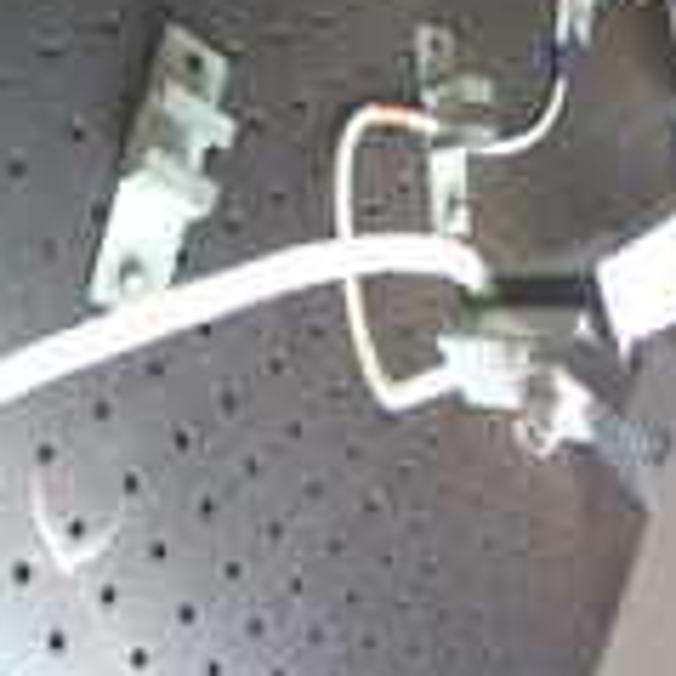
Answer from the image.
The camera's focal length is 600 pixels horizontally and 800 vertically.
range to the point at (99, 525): 20.9cm
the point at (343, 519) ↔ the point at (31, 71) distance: 20.0cm
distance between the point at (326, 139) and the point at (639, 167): 34.8cm
